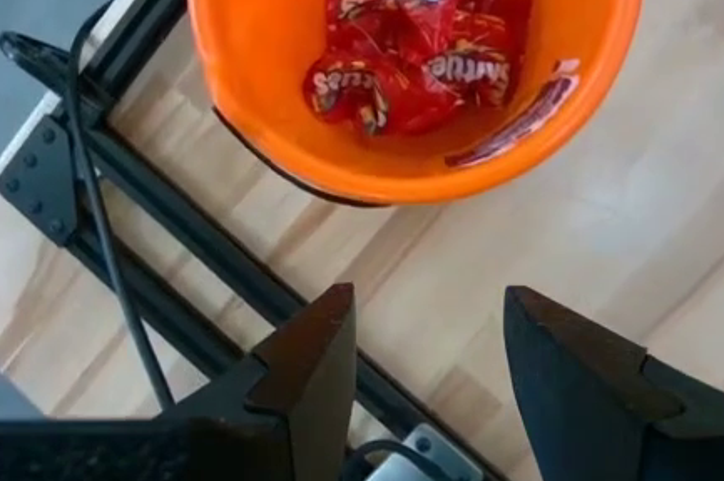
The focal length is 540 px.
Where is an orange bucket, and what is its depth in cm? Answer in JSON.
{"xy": [263, 75], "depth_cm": 23.1}
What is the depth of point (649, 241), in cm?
32.4
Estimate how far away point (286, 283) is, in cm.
35.1
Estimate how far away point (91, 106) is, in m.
0.329
